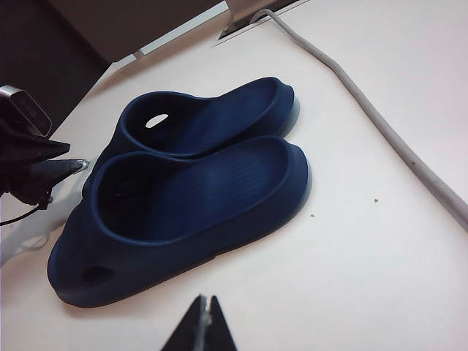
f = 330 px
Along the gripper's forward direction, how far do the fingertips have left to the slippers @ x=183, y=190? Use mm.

180 mm

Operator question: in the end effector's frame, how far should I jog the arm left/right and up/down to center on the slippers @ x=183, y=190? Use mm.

Left 43 mm, then down 84 mm

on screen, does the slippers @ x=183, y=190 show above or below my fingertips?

Above

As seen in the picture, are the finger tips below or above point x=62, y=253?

Below

